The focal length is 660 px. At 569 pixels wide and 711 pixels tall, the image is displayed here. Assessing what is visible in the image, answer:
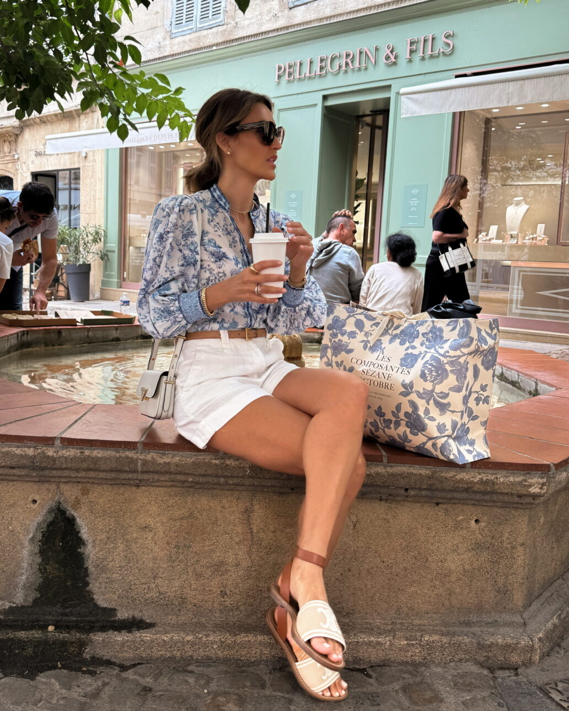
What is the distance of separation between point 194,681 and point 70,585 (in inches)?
19.7

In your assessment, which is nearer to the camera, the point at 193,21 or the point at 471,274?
the point at 471,274

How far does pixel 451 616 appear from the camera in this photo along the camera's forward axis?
210 cm

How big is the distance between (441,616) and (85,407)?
141cm

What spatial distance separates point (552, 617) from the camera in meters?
2.13

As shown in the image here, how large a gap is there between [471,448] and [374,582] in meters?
0.53

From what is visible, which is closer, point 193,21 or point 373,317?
point 373,317

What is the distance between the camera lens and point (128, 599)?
2068 mm

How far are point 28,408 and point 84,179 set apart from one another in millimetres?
13182

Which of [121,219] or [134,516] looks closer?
[134,516]

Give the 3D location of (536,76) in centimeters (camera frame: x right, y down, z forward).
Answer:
(257, -285, 675)

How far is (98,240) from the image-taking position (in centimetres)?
1384

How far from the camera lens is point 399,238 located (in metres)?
5.72

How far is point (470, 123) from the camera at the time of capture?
906 cm

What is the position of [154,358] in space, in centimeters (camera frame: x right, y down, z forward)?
(-43, 1, 217)

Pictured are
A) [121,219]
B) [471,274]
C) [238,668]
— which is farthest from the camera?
[121,219]

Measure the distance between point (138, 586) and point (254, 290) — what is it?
100 cm

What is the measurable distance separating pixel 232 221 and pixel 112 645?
55.2 inches

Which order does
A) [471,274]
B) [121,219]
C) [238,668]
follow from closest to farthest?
1. [238,668]
2. [471,274]
3. [121,219]

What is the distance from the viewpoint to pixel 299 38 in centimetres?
1055

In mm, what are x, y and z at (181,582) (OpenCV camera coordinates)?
(-325, 713, 2076)

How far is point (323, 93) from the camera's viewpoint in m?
10.4

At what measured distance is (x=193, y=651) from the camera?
2.01 meters
